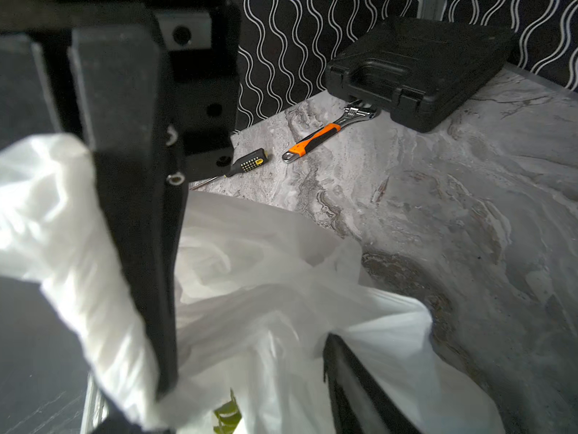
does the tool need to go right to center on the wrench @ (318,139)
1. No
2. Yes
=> 2
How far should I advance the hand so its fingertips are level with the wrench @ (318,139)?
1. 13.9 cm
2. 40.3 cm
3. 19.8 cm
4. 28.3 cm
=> 2
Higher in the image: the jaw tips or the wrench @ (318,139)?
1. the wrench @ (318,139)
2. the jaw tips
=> 1
